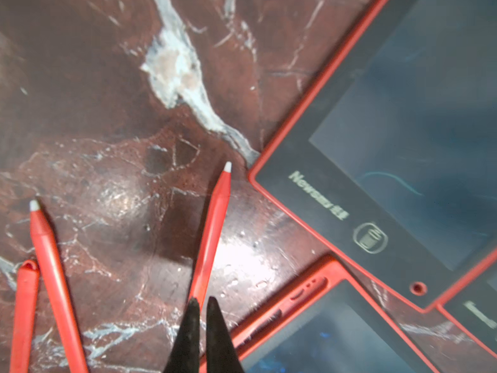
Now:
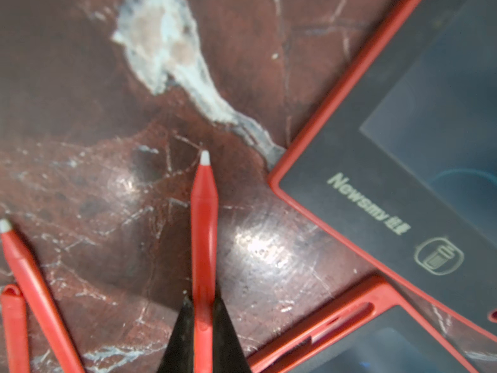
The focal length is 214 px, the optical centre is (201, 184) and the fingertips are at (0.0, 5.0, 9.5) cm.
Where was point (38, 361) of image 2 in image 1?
[39, 340]
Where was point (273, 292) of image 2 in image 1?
[251, 270]
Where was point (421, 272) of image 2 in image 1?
[359, 251]
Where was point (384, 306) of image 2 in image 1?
[335, 280]
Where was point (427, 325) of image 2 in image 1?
[369, 298]
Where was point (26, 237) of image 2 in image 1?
[50, 217]
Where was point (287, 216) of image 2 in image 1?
[261, 204]
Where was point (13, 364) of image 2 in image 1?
[16, 342]
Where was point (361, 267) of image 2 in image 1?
[317, 248]
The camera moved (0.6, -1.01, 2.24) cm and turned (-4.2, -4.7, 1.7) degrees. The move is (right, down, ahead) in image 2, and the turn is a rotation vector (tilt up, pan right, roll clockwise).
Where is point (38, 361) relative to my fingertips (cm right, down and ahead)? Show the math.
Same point in image 1: (39, 340)
Lens distortion: small
With the camera's turn undone = (39, 340) rotated by (4.2, 4.7, -1.7) degrees = (76, 314)
Disparity in y = 314 - 361 = -47 px
Pixels from centre = 314 - 184 = 130 px
Depth = (focal length * move down - pixels from centre * move ahead) / disparity = (214 * (-1.01) - 130 * 2.24) / (-47) = (-216.14 - 291.2) / (-47) = -507.34 / (-47) = 10.8 cm
Right of the camera: about -8.3 cm
Down from the camera: about 8.4 cm
Offset = (right, down, depth) - fingertips = (-8.3, 8.4, 10.8) - (0.0, 5.0, 9.5) = (-8.3, 3.4, 1.3) cm
Between the fingers? no
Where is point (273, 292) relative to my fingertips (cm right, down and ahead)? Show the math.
Same point in image 1: (251, 270)
Lens distortion: small
With the camera's turn undone = (251, 270) rotated by (4.2, 4.7, -1.7) degrees = (271, 252)
Disparity in y = 252 - 292 = -40 px
Pixels from centre = 252 - 184 = 68 px
Depth = (focal length * move down - pixels from centre * move ahead) / disparity = (214 * (-1.01) - 68 * 2.24) / (-40) = (-216.14 - 152.32) / (-40) = -368.46 / (-40) = 9.2 cm
Right of the camera: about 3.1 cm
Down from the camera: about 4.4 cm
Offset = (right, down, depth) - fingertips = (3.1, 4.4, 9.2) - (0.0, 5.0, 9.5) = (3.1, -0.6, -0.3) cm
Between the fingers? maybe
